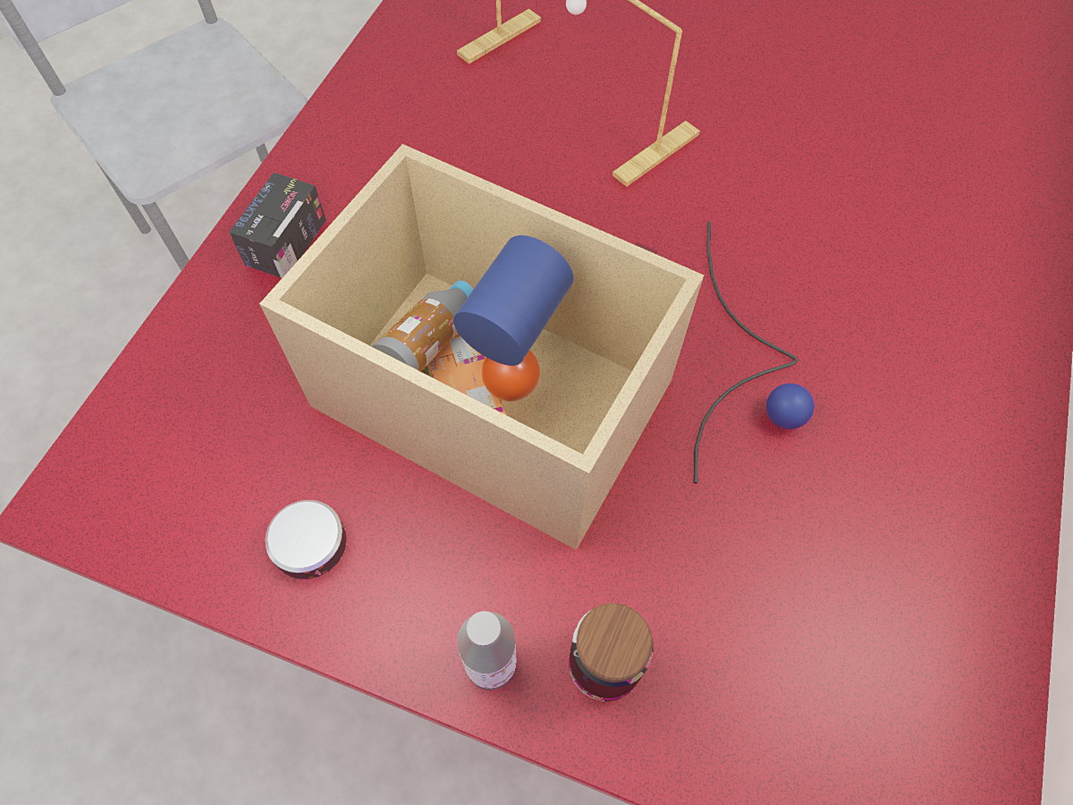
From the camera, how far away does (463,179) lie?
90.8 cm

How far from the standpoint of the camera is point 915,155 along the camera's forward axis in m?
1.235

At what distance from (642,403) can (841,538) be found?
0.297 meters

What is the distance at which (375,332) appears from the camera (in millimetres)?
1056

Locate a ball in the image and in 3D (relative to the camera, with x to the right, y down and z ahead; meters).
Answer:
(789, 406), at (0.303, 0.005, 0.963)

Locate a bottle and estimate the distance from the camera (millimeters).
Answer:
(425, 327), 900 millimeters

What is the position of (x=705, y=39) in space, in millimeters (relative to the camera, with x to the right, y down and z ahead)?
(286, -612, 1359)

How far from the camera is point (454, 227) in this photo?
0.989 meters

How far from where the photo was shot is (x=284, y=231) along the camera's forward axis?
106.5 cm

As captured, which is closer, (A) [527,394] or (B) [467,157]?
(A) [527,394]

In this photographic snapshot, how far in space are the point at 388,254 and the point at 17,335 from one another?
1.521 metres

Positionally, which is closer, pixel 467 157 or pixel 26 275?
pixel 467 157

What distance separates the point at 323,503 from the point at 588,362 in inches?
14.78

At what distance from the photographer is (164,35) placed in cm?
257.1

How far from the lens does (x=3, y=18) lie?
1613mm

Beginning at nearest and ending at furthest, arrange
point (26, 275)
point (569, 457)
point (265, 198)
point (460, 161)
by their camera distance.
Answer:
point (569, 457) → point (265, 198) → point (460, 161) → point (26, 275)

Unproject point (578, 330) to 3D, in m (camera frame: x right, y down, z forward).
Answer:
(0.053, -0.092, 1.031)

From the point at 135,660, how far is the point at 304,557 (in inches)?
39.89

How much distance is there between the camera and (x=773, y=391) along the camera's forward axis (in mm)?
986
